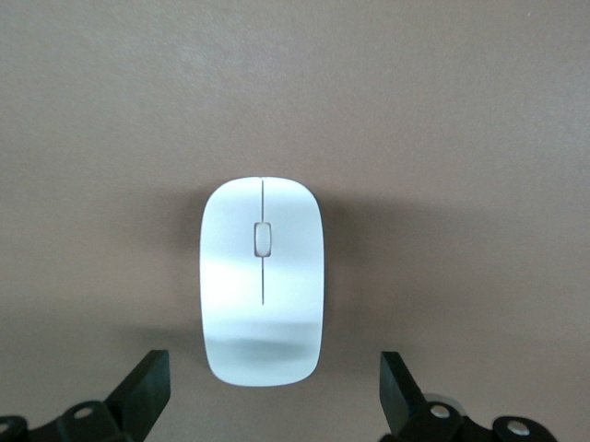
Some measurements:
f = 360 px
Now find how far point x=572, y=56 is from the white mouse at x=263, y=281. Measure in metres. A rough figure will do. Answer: 0.18 metres
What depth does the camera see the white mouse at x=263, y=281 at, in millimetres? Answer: 169 millimetres
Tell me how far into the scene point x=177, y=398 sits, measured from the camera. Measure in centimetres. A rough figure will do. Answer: 20 centimetres
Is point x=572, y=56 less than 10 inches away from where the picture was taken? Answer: yes
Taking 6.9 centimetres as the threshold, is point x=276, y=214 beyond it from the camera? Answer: yes
